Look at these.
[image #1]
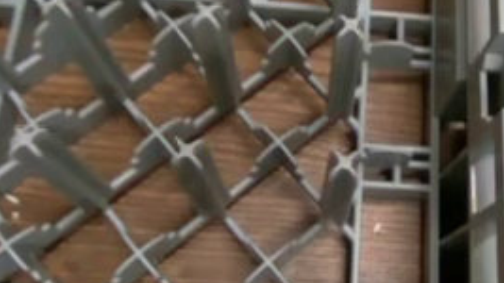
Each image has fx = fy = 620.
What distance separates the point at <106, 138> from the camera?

31.1 centimeters

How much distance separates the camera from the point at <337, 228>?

28.3 centimeters

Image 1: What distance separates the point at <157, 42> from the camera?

29.2 centimeters

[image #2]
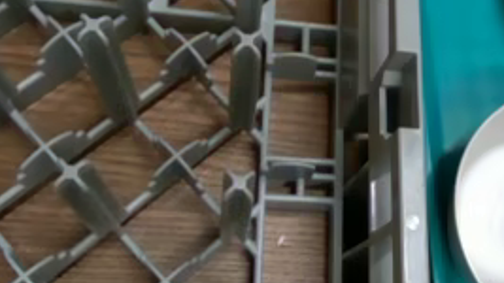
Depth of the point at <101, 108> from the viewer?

31.1 centimeters

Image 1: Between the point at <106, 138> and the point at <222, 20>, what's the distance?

10.9 centimeters

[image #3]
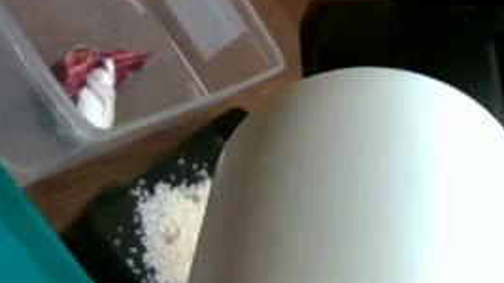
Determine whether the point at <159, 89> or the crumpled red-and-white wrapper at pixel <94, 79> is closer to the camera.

The crumpled red-and-white wrapper at pixel <94, 79>

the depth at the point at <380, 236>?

8.6 centimeters

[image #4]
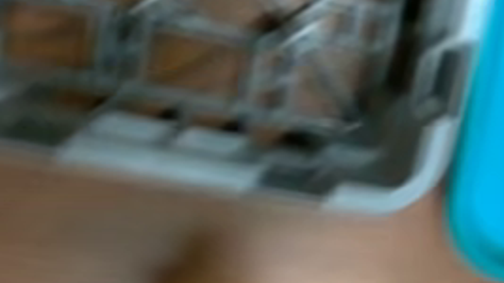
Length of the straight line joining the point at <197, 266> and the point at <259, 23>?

13.7 centimeters

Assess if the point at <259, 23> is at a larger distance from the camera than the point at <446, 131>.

Yes

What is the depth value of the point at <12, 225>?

34.2 centimeters

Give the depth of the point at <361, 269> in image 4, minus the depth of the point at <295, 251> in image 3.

25.8 centimeters

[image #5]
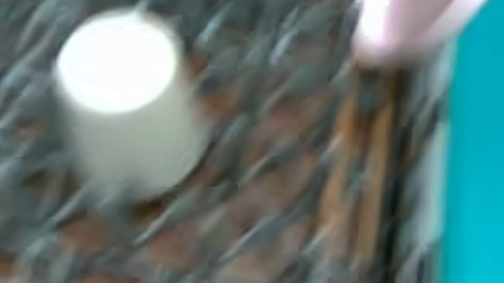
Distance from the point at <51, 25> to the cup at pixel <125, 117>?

16.2 centimeters

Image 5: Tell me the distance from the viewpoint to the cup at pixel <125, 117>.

31.7 centimeters

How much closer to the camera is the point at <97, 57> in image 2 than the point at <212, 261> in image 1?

5.2 centimeters

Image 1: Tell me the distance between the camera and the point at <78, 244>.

29.3 centimeters

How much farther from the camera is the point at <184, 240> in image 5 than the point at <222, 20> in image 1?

16.7 centimeters

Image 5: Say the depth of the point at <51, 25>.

44.6 centimeters

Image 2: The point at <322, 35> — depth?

31.2 centimeters

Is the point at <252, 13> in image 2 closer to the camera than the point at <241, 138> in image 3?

No

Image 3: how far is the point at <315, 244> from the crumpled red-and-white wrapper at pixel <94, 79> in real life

47.0 centimeters

